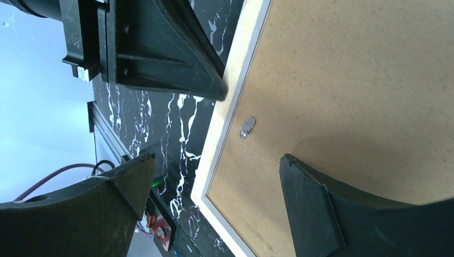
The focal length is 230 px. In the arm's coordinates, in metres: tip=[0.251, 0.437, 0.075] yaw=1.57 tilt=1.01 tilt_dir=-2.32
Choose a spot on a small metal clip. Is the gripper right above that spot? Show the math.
Small metal clip: at (249, 123)
Where the gripper would land: (260, 144)
Offset right in the image ≈ -0.010 m
Offset up in the image ≈ 0.015 m
Image right, in the arm's axes = (cos(yaw), sin(yaw)) = (cos(1.57), sin(1.57)) = (0.001, 1.000)
Image up, in the arm's axes = (-sin(yaw), cos(yaw)) = (-1.000, 0.001)
Move = offset right × image right + offset up × image up = -0.010 × (0.001, 1.000) + 0.015 × (-1.000, 0.001) = (-0.015, -0.010) m
New position = tip + move = (0.251, 0.437) + (-0.015, -0.010) = (0.236, 0.427) m
Distance to move = √((-0.015)² + (-0.010)²) = 0.018 m
Lined up (within 0.02 m)? 0.018 < 0.02, so yes
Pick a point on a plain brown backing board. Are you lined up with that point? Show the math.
Plain brown backing board: at (347, 96)
Where the gripper would land: (260, 144)
Offset right in the image ≈ 0.060 m
Offset up in the image ≈ 0.041 m
Image right, in the arm's axes = (cos(yaw), sin(yaw)) = (cos(1.57), sin(1.57)) = (0.001, 1.000)
Image up, in the arm's axes = (-sin(yaw), cos(yaw)) = (-1.000, 0.001)
Move = offset right × image right + offset up × image up = 0.060 × (0.001, 1.000) + 0.041 × (-1.000, 0.001) = (-0.041, 0.060) m
New position = tip + move = (0.251, 0.437) + (-0.041, 0.060) = (0.210, 0.497) m
Distance to move = √((-0.041)² + 0.060²) = 0.073 m
Lined up (within 0.02 m)? 0.073 ≥ 0.02, so no
